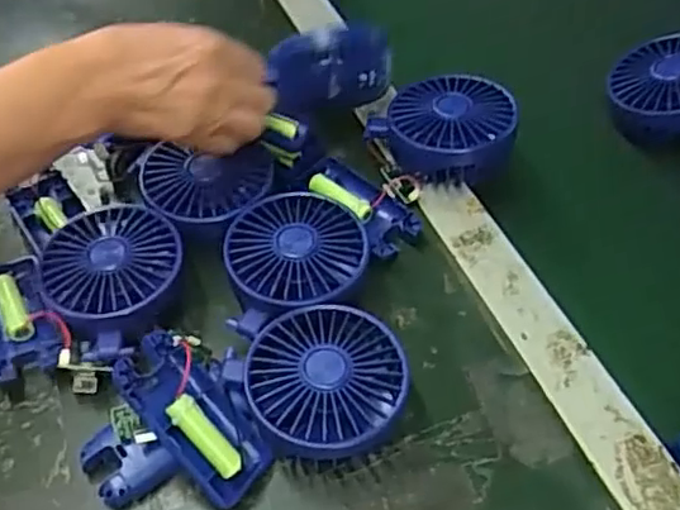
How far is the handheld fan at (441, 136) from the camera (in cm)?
54.1
